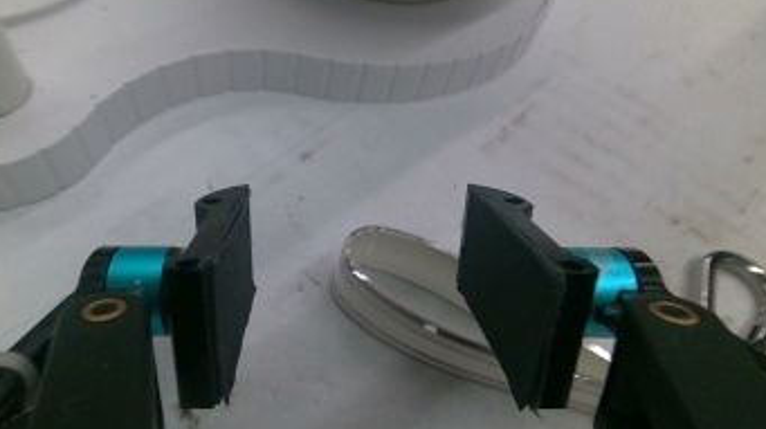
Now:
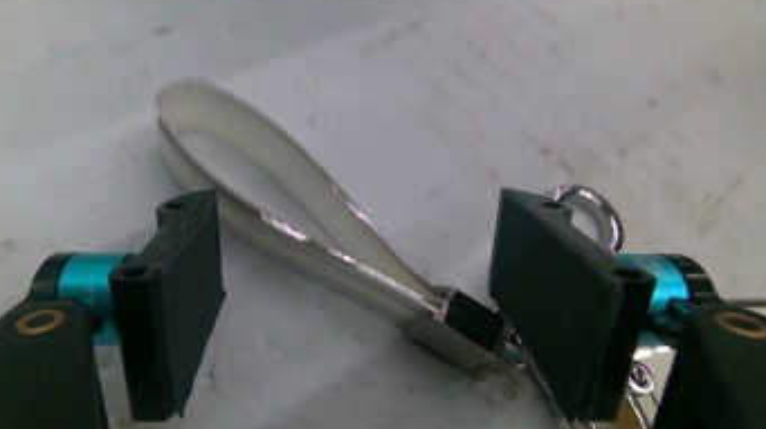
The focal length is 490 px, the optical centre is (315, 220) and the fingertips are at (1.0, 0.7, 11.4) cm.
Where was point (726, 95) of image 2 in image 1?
out of view
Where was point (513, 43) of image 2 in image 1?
[609, 122]
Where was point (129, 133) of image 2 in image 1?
[306, 261]
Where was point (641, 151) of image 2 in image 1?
[757, 207]
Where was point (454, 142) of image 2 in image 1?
[593, 225]
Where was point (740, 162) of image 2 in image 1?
out of view
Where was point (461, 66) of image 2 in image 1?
[573, 150]
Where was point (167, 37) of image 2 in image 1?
[310, 161]
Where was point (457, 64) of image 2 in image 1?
[568, 149]
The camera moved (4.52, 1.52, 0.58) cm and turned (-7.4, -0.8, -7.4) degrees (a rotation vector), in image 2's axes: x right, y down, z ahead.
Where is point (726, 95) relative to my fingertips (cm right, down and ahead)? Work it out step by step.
Same point in image 1: out of view, so can't triangulate
Depth ≈ 16.1 cm
Right of the camera ≈ 13.7 cm
Down from the camera ≈ -4.2 cm
From the fingertips = (right, down, depth) - fingertips = (13.7, -4.2, 16.1) - (1.0, 0.7, 11.4) = (12.7, -4.9, 4.7) cm
If I closed now, would that point be between the fingertips? no
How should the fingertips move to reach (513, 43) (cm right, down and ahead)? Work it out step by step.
Same point in image 1: (609, 122)
Lens distortion: small
With the camera's turn undone = (609, 122) rotated by (7.4, 0.8, 7.4) degrees = (642, 94)
Shift in x = 642 - 513 = 129 px
Pixels from centre = 642 - 315 = 327 px
Depth = (focal length · move right - pixels from centre · move ahead) / shift = (490 · 4.52 - 327 · 0.58) / 129 = (2214.8 - 189.66) / 129 = 2025.14 / 129 = 15.7 cm
Right of the camera = (x - centre x) · depth / focal length = (513 - 315) · 15.7 / 490 = 6.3 cm
Down from the camera = (y - centre y) · depth / focal length = (43 - 220) · 15.7 / 490 = -5.7 cm
From the fingertips = (right, down, depth) - fingertips = (6.3, -5.7, 15.7) - (1.0, 0.7, 11.4) = (5.3, -6.4, 4.3) cm
If I closed now, would that point be between the fingertips? no
